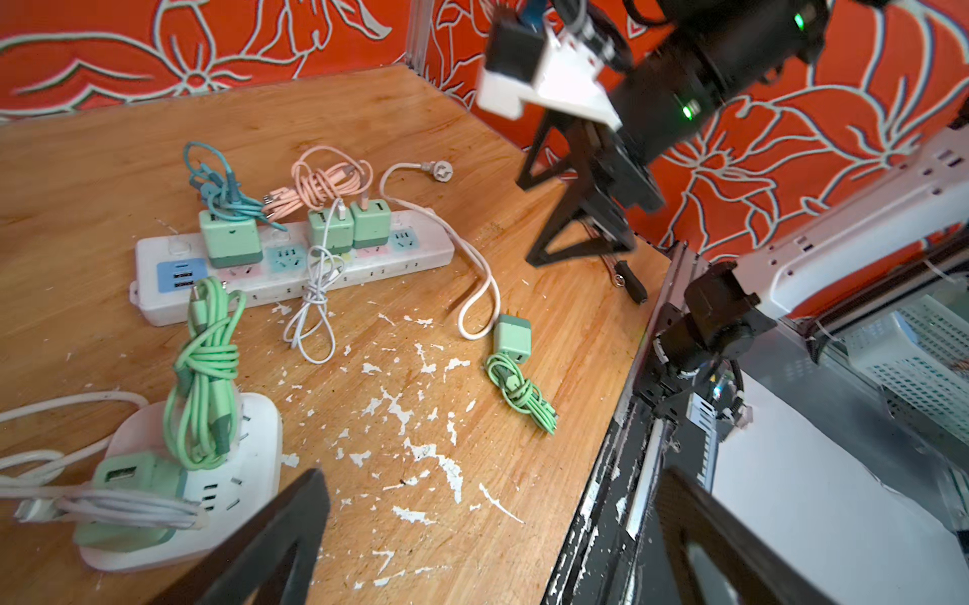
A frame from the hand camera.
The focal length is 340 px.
Are you pointing at the power strip seen at <424, 256> closely enough that the miss is under 40 millimeters? Write 1 for yes and 0 for no.
Answer:
0
What's the remaining forward stroke to the power strip seen at <424, 256>? Reply in plain English.
Answer:
Projected onto the approach axis, the distance from the fingertips to the power strip seen at <424, 256> comes to 336 millimeters.
